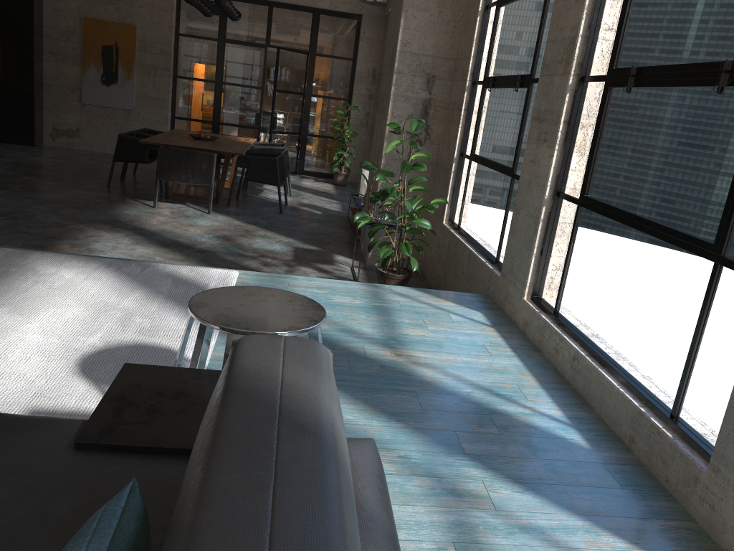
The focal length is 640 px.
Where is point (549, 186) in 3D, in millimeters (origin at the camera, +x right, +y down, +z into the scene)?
(1031, -504, 3591)

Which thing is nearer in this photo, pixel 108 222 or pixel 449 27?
pixel 449 27

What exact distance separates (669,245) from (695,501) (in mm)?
960

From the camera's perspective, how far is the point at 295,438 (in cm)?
94

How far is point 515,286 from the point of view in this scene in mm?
3918

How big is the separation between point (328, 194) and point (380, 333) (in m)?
7.63

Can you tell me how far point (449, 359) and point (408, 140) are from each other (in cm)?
354

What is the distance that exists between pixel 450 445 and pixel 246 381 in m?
1.42

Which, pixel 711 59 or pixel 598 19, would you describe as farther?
pixel 598 19

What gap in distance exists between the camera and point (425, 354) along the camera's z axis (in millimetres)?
3180

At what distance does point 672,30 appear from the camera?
104 inches

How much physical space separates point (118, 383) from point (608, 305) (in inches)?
85.5

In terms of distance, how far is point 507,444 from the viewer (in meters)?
2.41

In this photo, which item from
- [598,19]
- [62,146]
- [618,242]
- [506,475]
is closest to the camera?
[506,475]

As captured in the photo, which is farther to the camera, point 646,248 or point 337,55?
point 337,55

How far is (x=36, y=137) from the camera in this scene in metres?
11.5

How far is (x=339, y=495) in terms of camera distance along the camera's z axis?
2.76ft

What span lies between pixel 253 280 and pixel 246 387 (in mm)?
2934

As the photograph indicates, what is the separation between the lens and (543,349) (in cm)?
341

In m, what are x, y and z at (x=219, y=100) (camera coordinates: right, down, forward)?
(-2.82, -3.35, 12.16)

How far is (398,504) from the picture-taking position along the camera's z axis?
196cm

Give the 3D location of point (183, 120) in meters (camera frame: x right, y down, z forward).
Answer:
(-3.52, -2.98, 12.21)

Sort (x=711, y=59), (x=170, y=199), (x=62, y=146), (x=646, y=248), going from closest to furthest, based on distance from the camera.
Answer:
1. (x=711, y=59)
2. (x=646, y=248)
3. (x=170, y=199)
4. (x=62, y=146)
